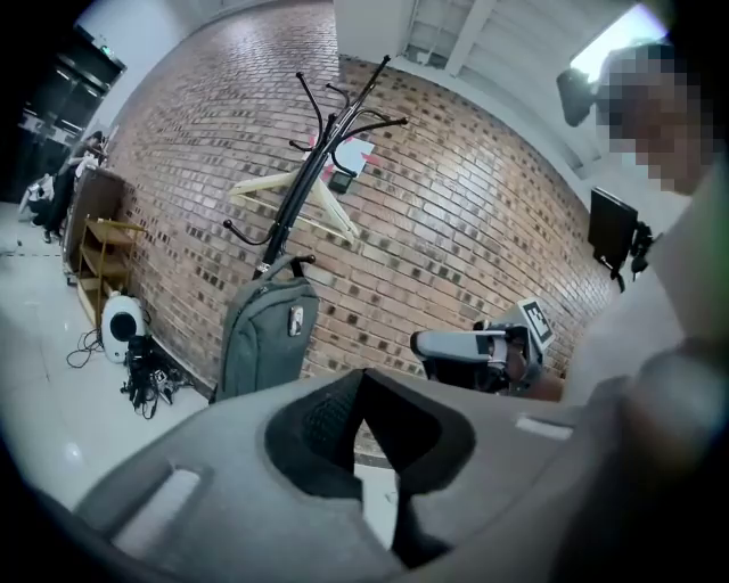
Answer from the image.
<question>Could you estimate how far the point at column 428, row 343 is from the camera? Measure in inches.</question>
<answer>The point at column 428, row 343 sits about 6.1 inches away.</answer>
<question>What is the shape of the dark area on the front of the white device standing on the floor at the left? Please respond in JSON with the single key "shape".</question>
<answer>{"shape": "round"}</answer>
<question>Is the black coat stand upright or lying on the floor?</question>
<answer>The black coat stand is upright.</answer>
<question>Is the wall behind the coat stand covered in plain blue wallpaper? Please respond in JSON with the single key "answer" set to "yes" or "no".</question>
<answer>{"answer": "no"}</answer>
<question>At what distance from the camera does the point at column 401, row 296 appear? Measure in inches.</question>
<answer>About 29.6 inches.</answer>
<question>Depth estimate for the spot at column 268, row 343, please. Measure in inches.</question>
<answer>The camera is 12.6 inches from the spot at column 268, row 343.</answer>
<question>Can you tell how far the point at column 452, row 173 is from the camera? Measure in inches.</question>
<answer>Roughly 28.4 inches.</answer>
